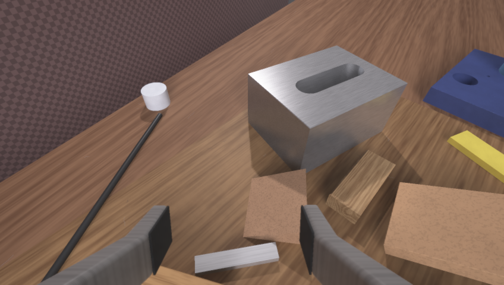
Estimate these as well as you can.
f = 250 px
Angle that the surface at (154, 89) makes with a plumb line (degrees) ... 90
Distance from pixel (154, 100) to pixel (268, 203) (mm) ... 206
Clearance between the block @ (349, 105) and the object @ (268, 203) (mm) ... 8
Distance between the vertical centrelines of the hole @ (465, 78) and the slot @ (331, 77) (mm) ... 232
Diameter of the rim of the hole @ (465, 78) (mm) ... 32
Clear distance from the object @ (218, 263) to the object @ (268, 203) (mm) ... 4
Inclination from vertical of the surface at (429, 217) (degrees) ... 63
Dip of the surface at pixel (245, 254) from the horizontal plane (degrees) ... 0
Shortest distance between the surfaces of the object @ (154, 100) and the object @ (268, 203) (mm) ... 168
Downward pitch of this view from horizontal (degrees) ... 46
